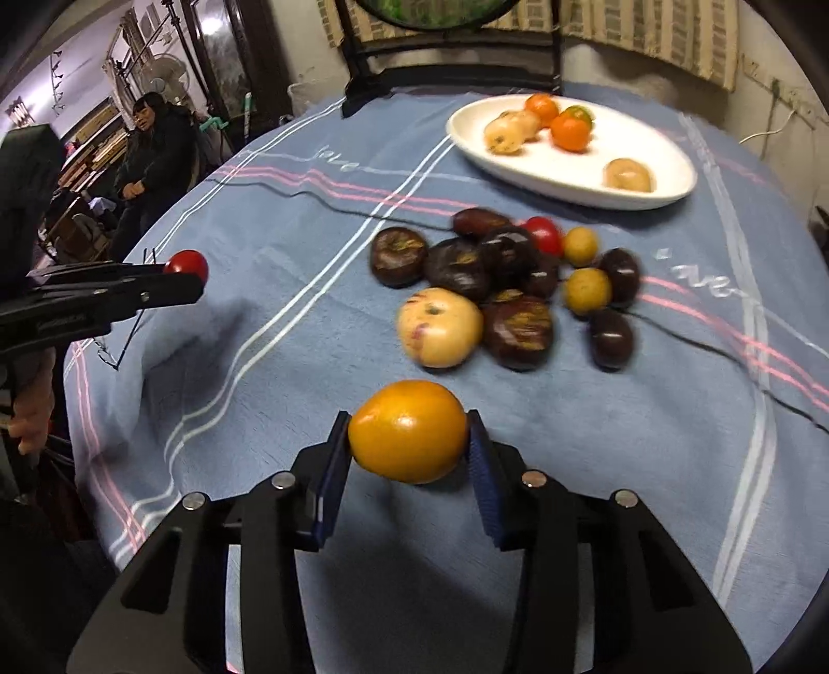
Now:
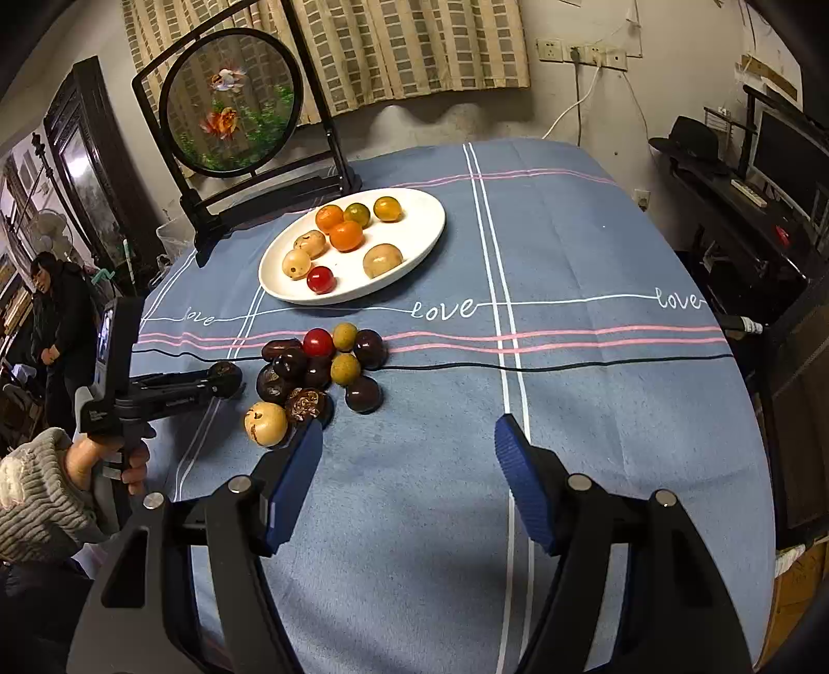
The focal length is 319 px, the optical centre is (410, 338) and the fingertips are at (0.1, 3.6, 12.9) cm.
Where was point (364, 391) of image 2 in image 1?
[624, 337]
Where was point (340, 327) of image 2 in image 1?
[581, 231]
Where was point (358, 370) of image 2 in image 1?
[607, 302]
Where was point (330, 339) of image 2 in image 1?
[559, 241]
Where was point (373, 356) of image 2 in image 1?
[626, 291]
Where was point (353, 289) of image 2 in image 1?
[594, 192]
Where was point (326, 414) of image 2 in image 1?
[546, 349]
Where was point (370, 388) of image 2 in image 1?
[627, 336]
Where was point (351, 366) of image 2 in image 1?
[604, 291]
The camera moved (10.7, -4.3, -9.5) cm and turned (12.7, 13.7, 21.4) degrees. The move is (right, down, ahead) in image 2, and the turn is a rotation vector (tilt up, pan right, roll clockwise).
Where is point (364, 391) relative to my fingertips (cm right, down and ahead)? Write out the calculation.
In image 1: (624, 337)
Lens distortion: too large to triangulate
Depth ≈ 24.8 cm
Right of the camera = (x - centre x) * depth / focal length = (364 - 410) * 24.8 / 319 = -3.6 cm
Down from the camera = (y - centre y) * depth / focal length = (391 - 338) * 24.8 / 319 = 4.1 cm
From the fingertips = (right, down, depth) - fingertips = (-3.6, 4.1, 24.8) - (0.1, 3.6, 12.9) = (-3.7, 0.5, 11.9) cm
Would the fingertips close on that exact spot? no
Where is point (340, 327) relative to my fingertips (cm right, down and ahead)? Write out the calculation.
In image 1: (581, 231)
Lens distortion: too large to triangulate
Depth ≈ 30.2 cm
Right of the camera ≈ -6.8 cm
Down from the camera ≈ -1.0 cm
From the fingertips = (right, down, depth) - fingertips = (-6.8, -1.0, 30.2) - (0.1, 3.6, 12.9) = (-6.9, -4.6, 17.3) cm
Would the fingertips close on that exact spot? no
